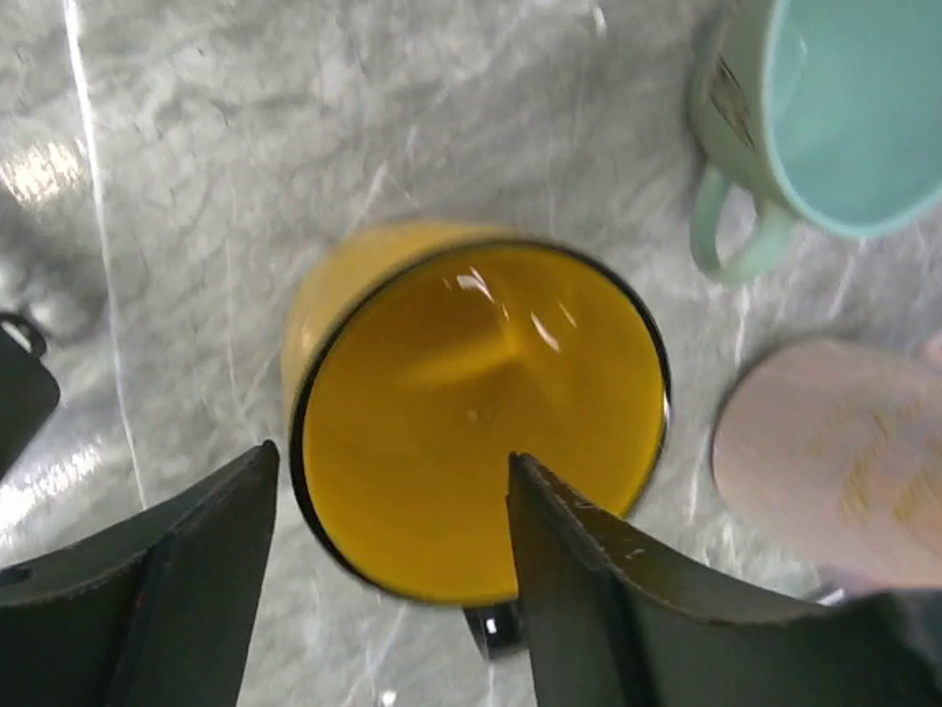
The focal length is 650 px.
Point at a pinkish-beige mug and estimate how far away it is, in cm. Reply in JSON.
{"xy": [831, 467], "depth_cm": 21.2}
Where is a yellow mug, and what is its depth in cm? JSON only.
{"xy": [477, 425], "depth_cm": 22.1}
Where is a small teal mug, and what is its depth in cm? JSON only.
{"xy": [831, 104], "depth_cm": 20.6}
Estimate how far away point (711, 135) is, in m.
0.197
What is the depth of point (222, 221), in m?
0.193
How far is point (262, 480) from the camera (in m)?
0.134
